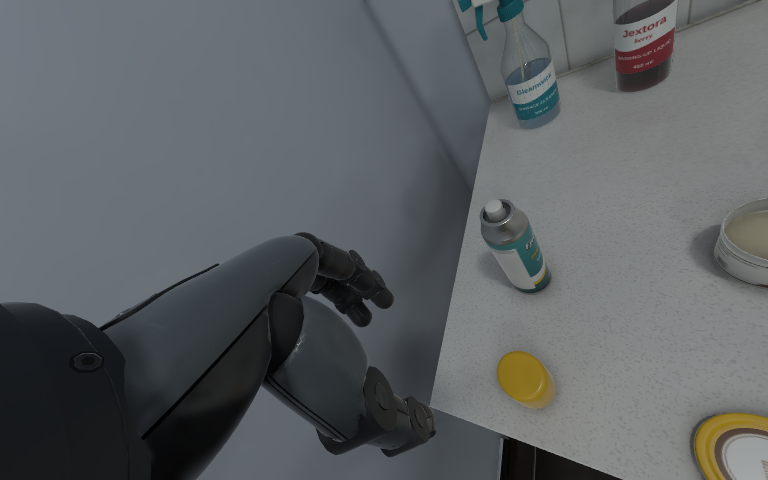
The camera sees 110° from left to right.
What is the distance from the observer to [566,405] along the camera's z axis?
264 mm

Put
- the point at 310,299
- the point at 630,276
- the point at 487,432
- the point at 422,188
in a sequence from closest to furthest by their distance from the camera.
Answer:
the point at 310,299 < the point at 630,276 < the point at 422,188 < the point at 487,432

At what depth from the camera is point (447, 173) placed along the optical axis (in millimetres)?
755

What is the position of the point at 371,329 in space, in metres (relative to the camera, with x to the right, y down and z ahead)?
(-0.022, 0.160, 0.482)

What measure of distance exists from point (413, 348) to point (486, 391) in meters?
0.277

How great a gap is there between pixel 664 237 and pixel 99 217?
0.553 metres

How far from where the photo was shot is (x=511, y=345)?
321mm

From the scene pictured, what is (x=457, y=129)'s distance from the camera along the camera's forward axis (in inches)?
27.69

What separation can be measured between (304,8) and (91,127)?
34.3cm

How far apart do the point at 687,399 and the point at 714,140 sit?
0.295 meters

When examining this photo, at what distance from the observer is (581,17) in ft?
1.461

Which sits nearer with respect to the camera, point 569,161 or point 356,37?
point 569,161

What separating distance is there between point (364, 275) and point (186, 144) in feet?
0.844

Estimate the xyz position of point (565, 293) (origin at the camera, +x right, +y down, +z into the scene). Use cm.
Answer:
(21.3, 6.3, 31.7)

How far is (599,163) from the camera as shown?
1.250ft

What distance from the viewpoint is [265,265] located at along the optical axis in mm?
90

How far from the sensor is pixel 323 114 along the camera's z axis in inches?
16.97

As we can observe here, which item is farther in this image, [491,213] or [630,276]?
[630,276]

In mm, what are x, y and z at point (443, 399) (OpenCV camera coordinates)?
(73, 196, 332)

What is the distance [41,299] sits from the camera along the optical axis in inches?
8.17

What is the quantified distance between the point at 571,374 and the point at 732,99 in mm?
387

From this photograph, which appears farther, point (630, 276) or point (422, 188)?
point (422, 188)

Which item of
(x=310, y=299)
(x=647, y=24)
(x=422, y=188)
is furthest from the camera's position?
(x=422, y=188)
